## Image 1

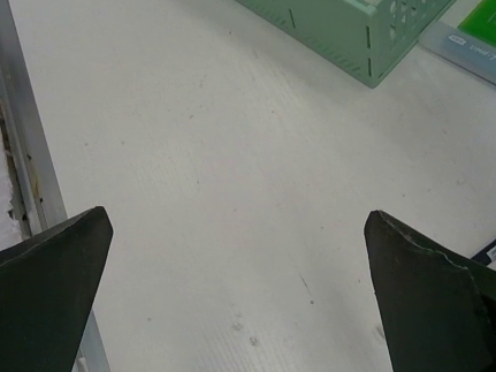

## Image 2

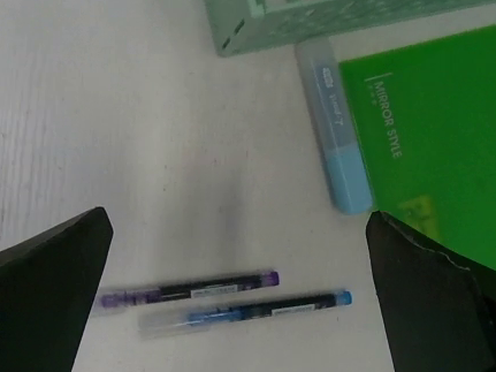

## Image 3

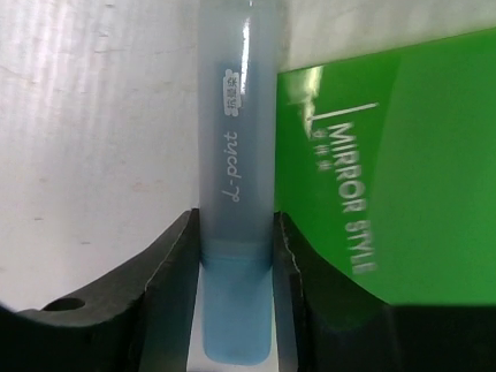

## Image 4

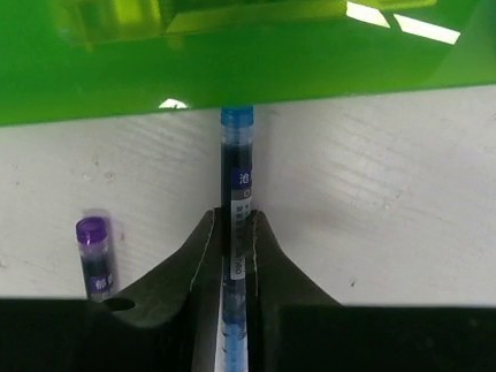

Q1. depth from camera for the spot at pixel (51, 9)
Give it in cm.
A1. Roughly 11.7 cm

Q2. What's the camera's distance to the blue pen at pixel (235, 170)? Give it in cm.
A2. Roughly 13.6 cm

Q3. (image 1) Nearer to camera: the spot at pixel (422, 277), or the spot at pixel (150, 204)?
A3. The spot at pixel (422, 277)

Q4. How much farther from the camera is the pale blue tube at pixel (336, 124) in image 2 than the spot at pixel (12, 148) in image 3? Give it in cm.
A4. 14.3 cm

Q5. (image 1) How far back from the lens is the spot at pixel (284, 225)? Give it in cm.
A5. Roughly 33.5 cm

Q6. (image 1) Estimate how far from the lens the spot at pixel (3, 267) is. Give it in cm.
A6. Roughly 9.5 cm

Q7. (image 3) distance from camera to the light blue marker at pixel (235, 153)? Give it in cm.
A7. Roughly 12.9 cm

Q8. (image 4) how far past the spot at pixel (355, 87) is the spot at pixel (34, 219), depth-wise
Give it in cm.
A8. Roughly 3.9 cm

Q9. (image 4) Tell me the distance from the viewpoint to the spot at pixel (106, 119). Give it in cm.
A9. Roughly 13.6 cm

